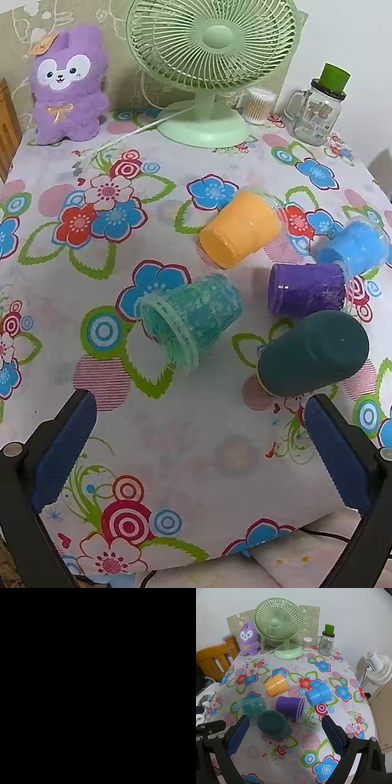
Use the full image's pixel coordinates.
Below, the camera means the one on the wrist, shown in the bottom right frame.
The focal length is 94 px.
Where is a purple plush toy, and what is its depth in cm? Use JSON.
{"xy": [248, 639], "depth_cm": 46.7}
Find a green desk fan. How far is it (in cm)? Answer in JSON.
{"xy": [280, 626], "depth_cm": 31.7}
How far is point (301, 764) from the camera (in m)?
0.198
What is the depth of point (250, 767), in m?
0.194
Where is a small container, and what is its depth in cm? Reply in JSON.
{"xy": [307, 643], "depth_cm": 50.7}
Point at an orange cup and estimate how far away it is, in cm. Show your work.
Pixel: (277, 685)
Edge pixels: (266, 691), (285, 680)
Span in pixels = √((285 − 266)² + (691 − 680)²) = 22 px
True span ≈ 7.4 cm
Depth = focal length × true span ÷ span in pixels = 94 × 7.4 ÷ 22 = 31.6 cm
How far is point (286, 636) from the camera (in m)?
0.376
